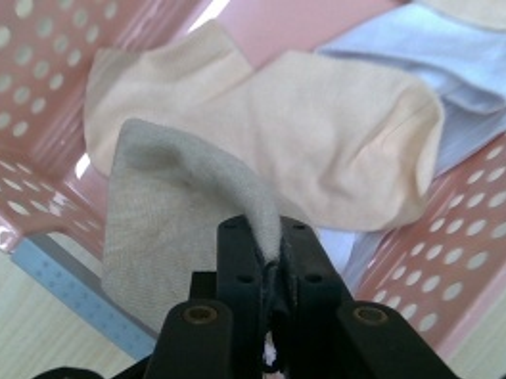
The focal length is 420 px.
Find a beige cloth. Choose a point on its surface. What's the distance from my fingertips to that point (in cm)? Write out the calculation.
Where the fingertips would meet: pixel (261, 257), depth ≈ 11.4 cm
Beige cloth: pixel (328, 121), depth ≈ 20.2 cm
Ahead = object depth - fingertip depth = 20.2 - 11.4 = 8.8 cm
Right of the fingertips ≈ 4.0 cm
Down from the fingertips ≈ -6.0 cm
Straight-line distance = √(ahead² + right² + down²) = √(8.8² + 4.0² + (-6.0)²) = 11.4 cm
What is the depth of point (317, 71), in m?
0.204
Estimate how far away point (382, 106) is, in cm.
19.7
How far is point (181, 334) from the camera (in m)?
0.068
